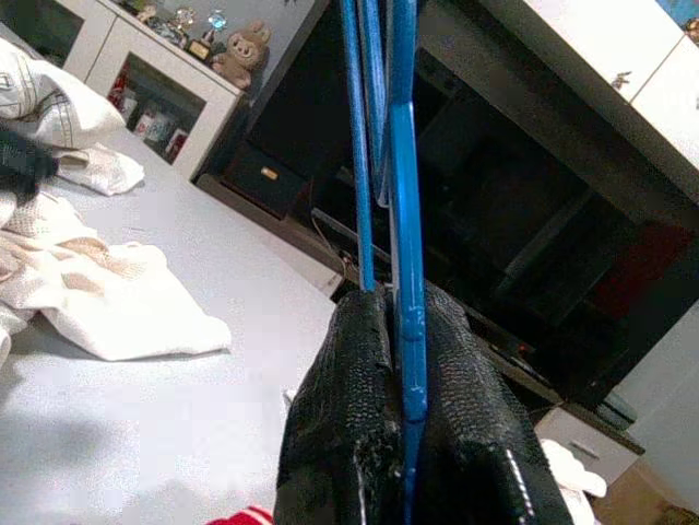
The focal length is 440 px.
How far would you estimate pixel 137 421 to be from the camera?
278 millimetres

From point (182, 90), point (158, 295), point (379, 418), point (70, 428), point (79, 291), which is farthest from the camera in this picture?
point (182, 90)

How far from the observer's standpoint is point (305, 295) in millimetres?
688

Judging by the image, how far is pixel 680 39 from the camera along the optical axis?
1.39m

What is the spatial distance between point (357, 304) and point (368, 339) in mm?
12

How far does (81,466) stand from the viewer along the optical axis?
0.23 m

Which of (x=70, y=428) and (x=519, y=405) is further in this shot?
(x=70, y=428)

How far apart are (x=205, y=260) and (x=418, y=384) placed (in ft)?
1.77

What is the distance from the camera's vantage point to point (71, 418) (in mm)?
251

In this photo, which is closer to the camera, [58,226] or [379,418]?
[379,418]

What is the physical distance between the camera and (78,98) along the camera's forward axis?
0.46m

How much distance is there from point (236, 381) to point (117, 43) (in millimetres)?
1154

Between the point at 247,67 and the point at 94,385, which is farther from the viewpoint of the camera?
the point at 247,67

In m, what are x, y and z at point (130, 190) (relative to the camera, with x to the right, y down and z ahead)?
(-0.305, -0.095, 0.613)

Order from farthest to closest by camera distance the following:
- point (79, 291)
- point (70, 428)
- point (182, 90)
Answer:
point (182, 90) → point (79, 291) → point (70, 428)

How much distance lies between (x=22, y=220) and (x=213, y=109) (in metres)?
1.04

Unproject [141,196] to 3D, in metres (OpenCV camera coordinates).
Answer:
(-0.295, -0.089, 0.623)

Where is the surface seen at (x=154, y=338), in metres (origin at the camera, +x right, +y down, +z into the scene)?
(-0.154, 0.063, 0.347)

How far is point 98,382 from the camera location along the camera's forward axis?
287mm

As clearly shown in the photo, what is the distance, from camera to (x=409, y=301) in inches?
2.54

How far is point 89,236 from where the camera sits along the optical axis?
33.1cm

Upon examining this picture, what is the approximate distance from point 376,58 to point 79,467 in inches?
9.89

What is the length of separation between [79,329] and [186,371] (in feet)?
0.29
